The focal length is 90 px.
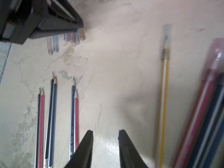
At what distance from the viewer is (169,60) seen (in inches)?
5.18

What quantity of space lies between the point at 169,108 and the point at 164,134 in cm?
3.0

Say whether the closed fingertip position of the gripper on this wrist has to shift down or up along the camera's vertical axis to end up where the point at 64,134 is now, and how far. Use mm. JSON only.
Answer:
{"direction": "down", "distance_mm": 39}

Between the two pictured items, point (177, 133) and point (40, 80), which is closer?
point (177, 133)

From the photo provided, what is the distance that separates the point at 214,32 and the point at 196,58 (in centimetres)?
3.4

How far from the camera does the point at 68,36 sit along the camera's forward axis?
0.206m

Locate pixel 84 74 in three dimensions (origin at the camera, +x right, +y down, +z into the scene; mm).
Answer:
(-55, -18, 181)

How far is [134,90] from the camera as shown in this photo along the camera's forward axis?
0.463 ft

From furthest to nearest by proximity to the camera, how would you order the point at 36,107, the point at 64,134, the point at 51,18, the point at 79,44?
the point at 36,107 → the point at 79,44 → the point at 64,134 → the point at 51,18

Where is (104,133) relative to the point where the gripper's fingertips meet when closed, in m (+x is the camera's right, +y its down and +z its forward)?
(-0.006, 0.021, 0.052)

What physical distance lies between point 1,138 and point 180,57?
0.467 m

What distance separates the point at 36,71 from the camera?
24.1 cm

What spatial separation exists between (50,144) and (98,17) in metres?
0.255

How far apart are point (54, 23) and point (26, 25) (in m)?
0.029

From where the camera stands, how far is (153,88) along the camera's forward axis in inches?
5.22

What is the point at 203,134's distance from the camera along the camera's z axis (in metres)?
0.103

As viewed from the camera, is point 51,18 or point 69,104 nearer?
point 51,18

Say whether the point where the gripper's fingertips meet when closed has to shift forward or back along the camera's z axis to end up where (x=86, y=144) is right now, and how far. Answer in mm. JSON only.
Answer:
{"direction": "back", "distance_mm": 22}

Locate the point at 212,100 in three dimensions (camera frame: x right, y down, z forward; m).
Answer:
(0.105, 0.016, 0.106)

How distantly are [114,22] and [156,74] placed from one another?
117mm

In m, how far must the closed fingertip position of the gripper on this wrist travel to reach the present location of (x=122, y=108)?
0.055

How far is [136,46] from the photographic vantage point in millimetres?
151

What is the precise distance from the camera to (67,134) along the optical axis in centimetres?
17.3

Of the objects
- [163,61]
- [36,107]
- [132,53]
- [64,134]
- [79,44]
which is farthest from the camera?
[36,107]

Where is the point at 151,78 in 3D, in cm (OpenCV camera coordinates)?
(5.4, -0.7, 13.6)

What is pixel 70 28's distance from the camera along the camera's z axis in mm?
142

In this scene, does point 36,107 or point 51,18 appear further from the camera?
point 36,107
